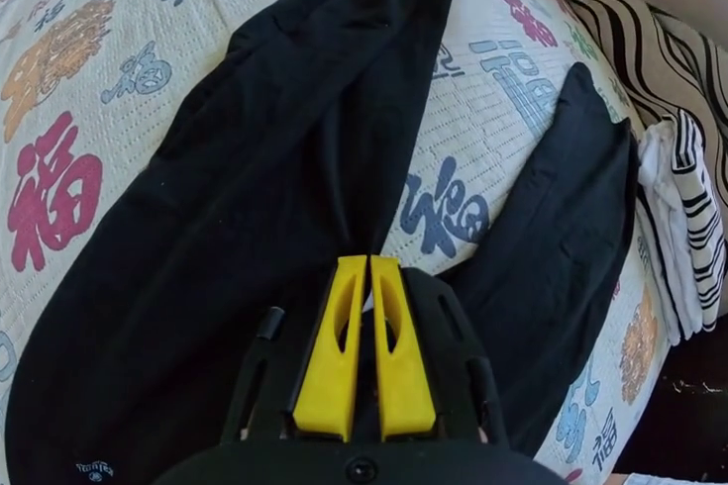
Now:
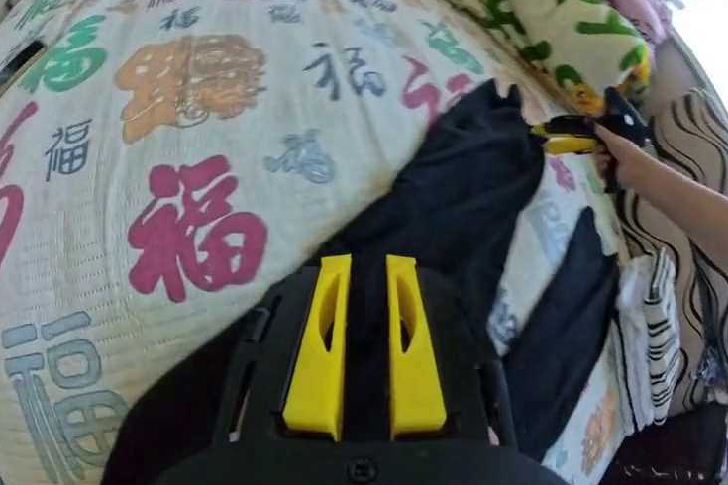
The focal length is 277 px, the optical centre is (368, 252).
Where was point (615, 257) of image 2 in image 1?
[626, 125]
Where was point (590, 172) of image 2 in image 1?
[575, 30]
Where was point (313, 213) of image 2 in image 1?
[145, 125]
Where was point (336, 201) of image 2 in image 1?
[171, 102]
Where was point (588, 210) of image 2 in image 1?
[579, 67]
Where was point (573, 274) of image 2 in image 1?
[571, 138]
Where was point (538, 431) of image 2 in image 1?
[550, 360]
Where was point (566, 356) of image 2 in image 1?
[578, 250]
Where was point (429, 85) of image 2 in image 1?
out of view
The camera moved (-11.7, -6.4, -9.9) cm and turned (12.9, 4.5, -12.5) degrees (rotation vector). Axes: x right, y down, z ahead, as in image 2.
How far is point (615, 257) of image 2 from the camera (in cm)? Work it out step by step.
Match in image 1: (626, 125)
Lens distortion: too large to triangulate
Estimated depth ≈ 58.0 cm
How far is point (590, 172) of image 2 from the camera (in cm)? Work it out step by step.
Match in image 1: (575, 30)
Lens distortion: too large to triangulate
Estimated depth ≈ 67.4 cm
